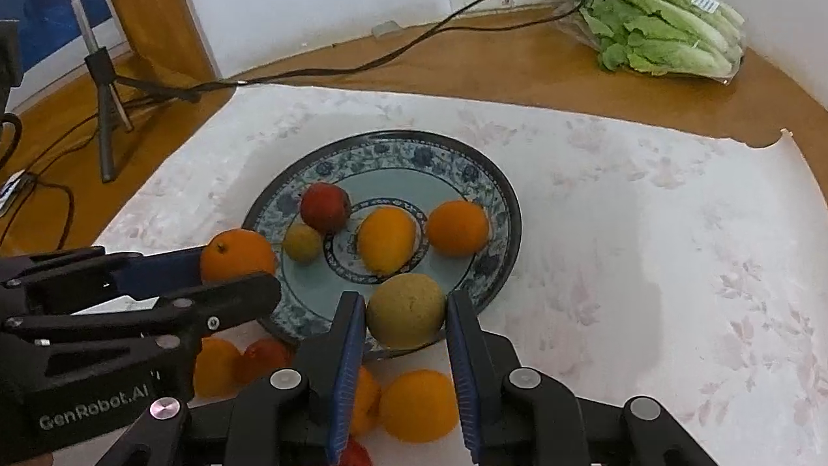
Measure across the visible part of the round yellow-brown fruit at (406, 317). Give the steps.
Actual span ≈ 2.3 cm
Opposite edges: (406, 273), (406, 350)
Apparent span = 350 − 273 = 77 px
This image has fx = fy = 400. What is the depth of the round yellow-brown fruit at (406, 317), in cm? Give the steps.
Distance from the camera = focal length × actual span ÷ apparent span = 400 × 2.3 ÷ 77 = 11.9 cm
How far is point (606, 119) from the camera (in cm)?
31.0
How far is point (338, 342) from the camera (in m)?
0.091
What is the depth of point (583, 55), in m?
0.396
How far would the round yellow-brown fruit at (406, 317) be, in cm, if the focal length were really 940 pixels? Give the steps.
Distance from the camera = focal length × actual span ÷ apparent span = 940 × 2.3 ÷ 77 = 28.1 cm
